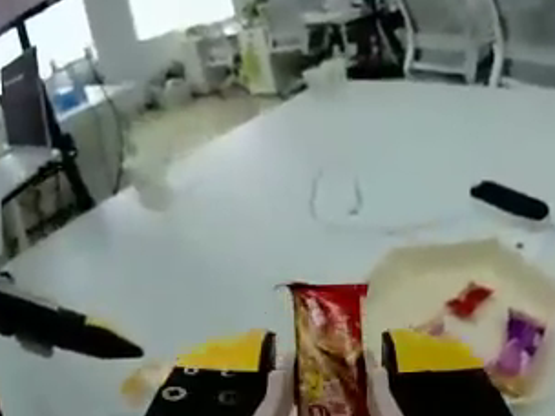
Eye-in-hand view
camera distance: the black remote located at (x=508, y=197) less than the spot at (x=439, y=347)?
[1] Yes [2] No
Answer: [2] No
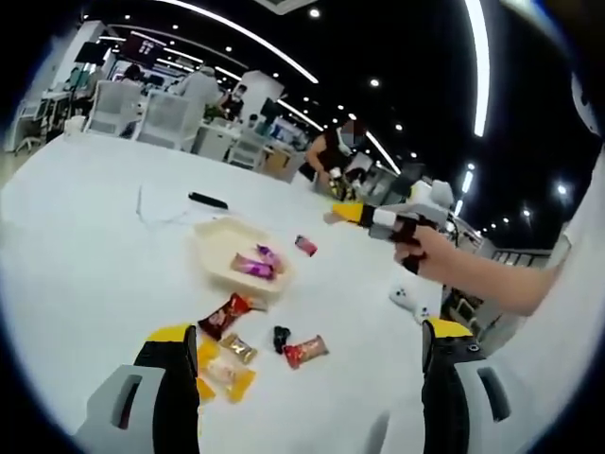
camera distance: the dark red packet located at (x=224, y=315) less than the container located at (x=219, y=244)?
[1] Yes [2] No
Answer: [1] Yes
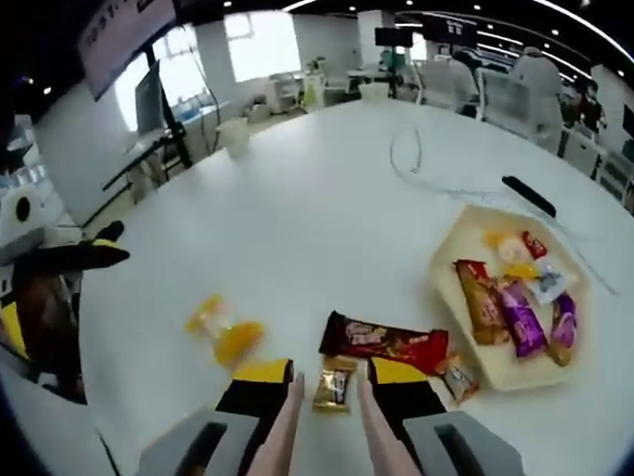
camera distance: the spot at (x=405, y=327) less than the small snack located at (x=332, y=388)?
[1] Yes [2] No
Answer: [2] No
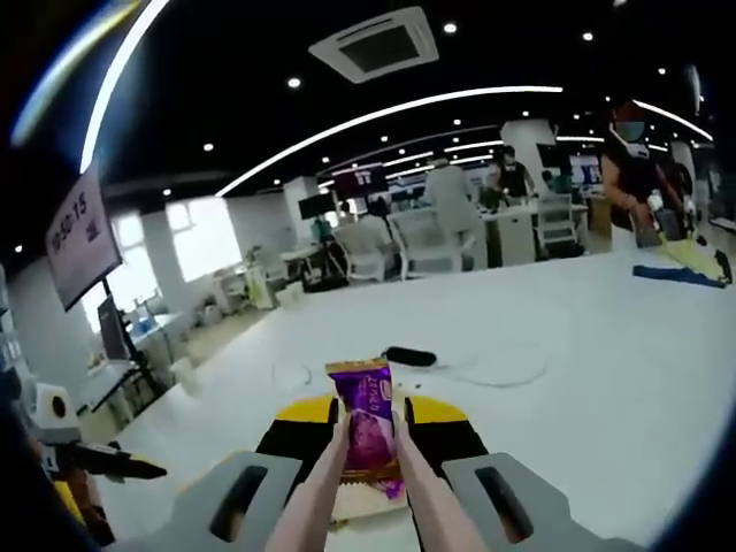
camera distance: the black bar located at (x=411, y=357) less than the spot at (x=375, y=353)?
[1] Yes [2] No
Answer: [1] Yes
